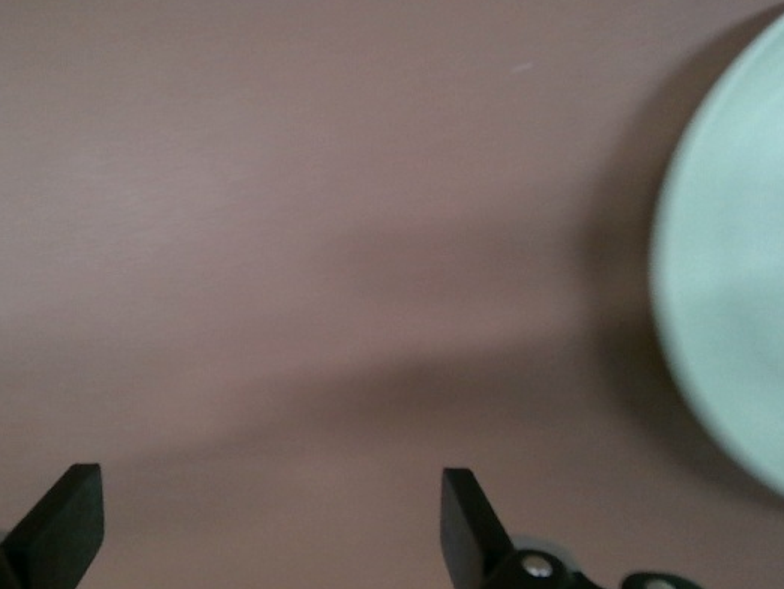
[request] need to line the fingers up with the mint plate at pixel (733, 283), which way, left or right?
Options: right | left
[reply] right
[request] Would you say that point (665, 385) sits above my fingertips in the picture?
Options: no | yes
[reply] yes
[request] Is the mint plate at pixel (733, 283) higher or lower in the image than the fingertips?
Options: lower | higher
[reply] higher
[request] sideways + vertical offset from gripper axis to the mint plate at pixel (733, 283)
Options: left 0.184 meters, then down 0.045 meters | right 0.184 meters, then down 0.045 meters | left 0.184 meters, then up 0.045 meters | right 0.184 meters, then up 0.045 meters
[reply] right 0.184 meters, then up 0.045 meters
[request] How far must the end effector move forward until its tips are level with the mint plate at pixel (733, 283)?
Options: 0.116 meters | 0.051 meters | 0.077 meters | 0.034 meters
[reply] 0.077 meters
